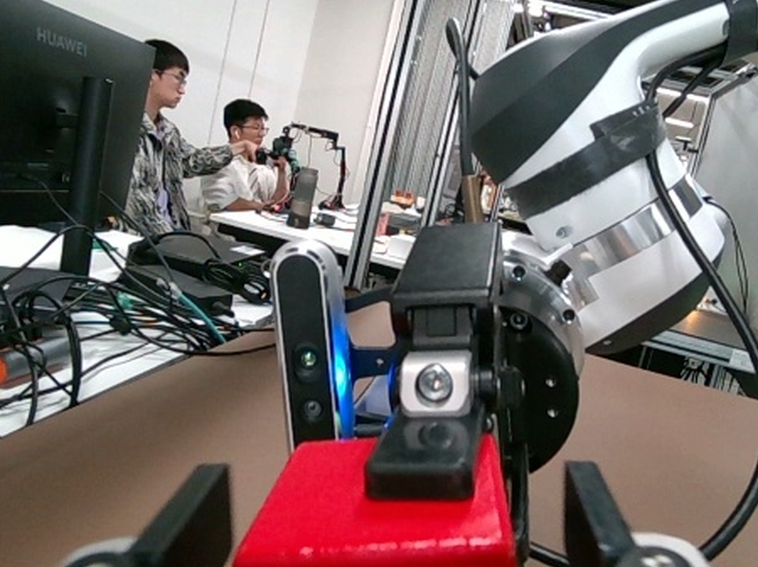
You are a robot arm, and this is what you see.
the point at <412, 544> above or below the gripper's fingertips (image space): below
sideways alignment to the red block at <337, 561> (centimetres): 0.9 to the left
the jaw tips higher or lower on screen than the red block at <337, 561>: higher
